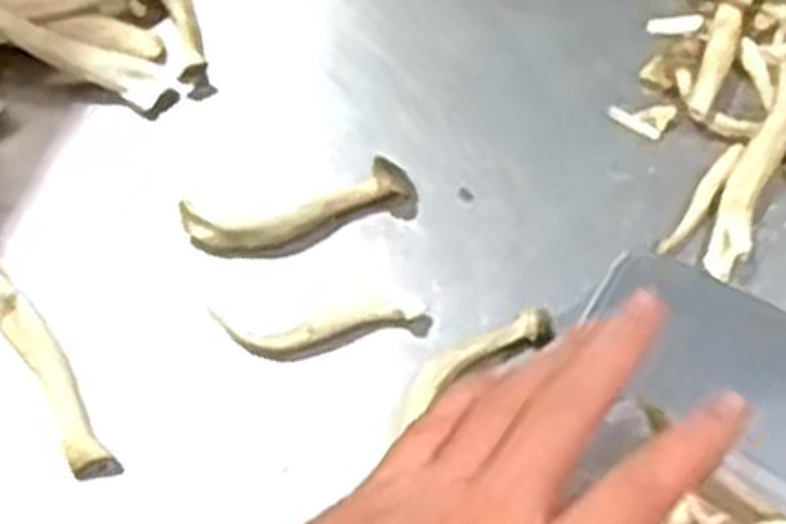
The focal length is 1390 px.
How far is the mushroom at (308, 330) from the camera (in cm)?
53.2
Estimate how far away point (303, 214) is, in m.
0.54
